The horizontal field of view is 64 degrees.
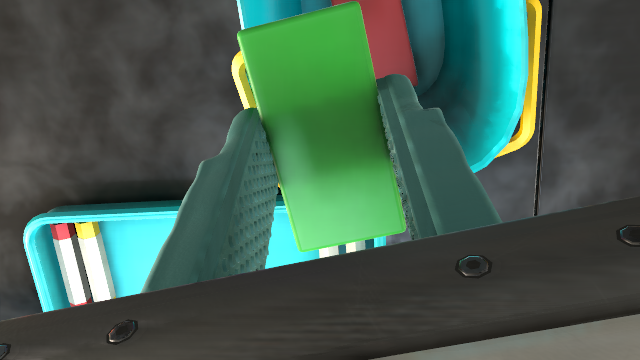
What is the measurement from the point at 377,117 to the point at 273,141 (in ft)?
0.116

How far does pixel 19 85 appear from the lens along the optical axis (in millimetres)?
353

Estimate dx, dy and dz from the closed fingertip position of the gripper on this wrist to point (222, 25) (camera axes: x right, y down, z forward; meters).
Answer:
(-0.066, -0.080, 0.148)

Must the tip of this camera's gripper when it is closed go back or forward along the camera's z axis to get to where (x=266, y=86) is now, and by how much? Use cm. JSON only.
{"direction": "back", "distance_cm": 1.9}

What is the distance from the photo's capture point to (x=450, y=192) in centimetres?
10.3

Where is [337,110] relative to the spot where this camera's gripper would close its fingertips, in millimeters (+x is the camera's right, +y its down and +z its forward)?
(3, -2, -17)

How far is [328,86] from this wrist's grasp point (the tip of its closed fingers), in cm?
2.2

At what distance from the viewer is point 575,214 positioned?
0.236 feet

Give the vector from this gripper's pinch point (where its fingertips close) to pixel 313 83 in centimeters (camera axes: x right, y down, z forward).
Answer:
(-0.4, -1.0, -2.0)

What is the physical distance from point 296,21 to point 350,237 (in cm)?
7.5

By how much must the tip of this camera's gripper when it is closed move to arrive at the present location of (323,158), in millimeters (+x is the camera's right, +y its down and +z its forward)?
(-1, 13, -12)

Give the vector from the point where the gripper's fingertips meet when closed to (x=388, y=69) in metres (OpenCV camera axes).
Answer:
(0.039, -0.047, 0.128)

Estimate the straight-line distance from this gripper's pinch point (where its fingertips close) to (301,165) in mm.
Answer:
21

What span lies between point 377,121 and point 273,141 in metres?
0.035

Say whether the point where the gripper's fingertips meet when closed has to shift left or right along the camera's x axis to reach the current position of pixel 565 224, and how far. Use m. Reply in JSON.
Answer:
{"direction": "right", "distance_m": 0.031}

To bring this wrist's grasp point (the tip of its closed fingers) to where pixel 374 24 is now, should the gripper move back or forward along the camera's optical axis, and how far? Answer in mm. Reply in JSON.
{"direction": "forward", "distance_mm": 120}

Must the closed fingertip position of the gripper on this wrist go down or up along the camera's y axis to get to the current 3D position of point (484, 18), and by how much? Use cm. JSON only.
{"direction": "up", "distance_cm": 6.4}

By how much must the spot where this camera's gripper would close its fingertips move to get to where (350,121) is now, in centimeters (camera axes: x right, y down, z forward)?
(0.8, 0.1, -1.6)

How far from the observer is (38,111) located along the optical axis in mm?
359

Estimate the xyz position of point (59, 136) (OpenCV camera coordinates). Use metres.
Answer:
(-0.185, -0.031, 0.364)
